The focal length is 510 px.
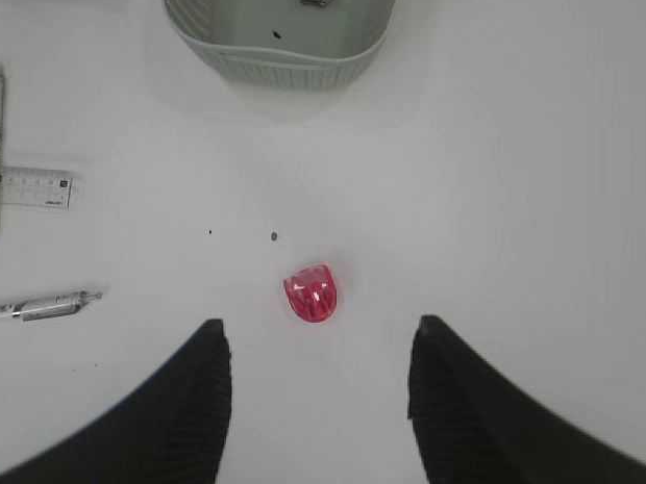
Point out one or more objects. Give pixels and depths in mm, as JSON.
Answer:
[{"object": "red sharpener", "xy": [311, 293], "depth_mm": 383}]

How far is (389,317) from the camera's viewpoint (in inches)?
15.72

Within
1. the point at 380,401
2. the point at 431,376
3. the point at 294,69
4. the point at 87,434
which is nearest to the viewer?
the point at 87,434

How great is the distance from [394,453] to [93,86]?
0.369 meters

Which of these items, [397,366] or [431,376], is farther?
[397,366]

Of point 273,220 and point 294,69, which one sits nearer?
point 294,69

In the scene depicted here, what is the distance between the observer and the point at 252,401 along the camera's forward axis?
0.394m

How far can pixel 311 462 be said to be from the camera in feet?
1.288

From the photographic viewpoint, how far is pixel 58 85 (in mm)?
407

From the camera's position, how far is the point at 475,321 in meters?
0.400

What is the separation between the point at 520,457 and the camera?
0.222ft

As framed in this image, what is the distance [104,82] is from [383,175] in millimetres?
235

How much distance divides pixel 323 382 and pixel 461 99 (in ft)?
0.816

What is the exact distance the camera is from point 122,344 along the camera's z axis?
1.298 ft

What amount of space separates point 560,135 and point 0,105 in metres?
0.444

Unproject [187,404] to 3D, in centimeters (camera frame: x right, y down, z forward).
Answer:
(-2.2, 2.6, 8.5)

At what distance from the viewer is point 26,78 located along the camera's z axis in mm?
407

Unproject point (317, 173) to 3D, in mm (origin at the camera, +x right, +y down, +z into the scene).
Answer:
(-5, -55, 405)
